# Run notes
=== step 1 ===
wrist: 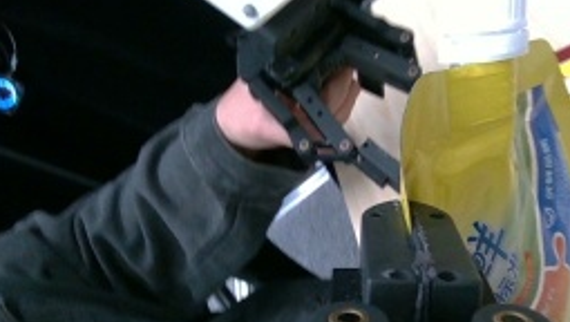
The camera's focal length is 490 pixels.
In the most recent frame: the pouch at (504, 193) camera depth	13.2cm.
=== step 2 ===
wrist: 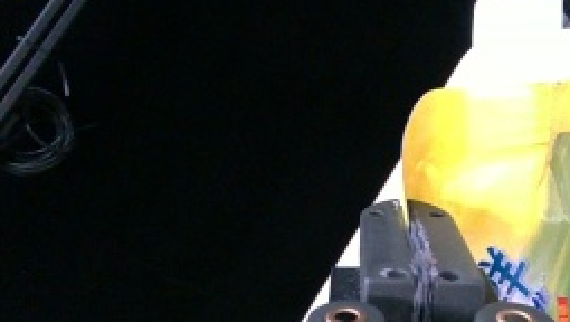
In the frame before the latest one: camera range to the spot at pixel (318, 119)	27.0cm.
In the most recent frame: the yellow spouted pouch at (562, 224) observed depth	13.7cm.
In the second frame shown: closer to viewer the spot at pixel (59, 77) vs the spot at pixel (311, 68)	The spot at pixel (59, 77).
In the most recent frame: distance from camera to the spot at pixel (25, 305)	90.1cm.
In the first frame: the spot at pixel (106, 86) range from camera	125.4cm.
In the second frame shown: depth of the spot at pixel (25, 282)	89.7cm.
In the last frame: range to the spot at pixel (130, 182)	94.0cm.
